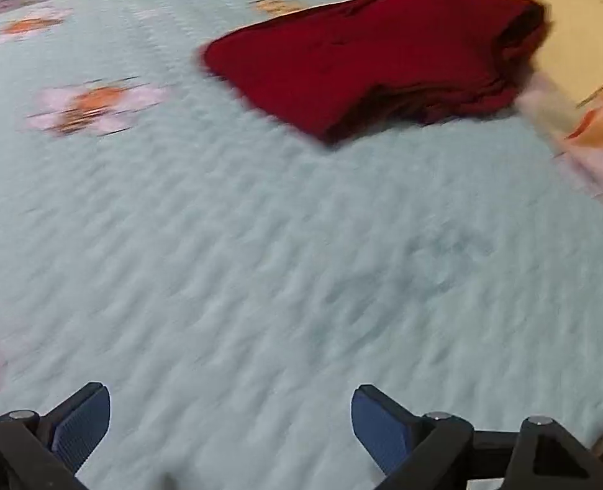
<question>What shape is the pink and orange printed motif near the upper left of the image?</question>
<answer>A flower with petals</answer>
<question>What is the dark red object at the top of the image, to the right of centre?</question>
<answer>It is a folded piece of dark red cloth.</answer>
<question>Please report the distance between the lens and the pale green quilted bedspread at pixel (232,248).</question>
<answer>about 0.251 meters</answer>
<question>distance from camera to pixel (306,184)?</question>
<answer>about 0.294 meters</answer>
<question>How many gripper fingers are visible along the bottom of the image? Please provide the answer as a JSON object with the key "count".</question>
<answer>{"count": 2}</answer>
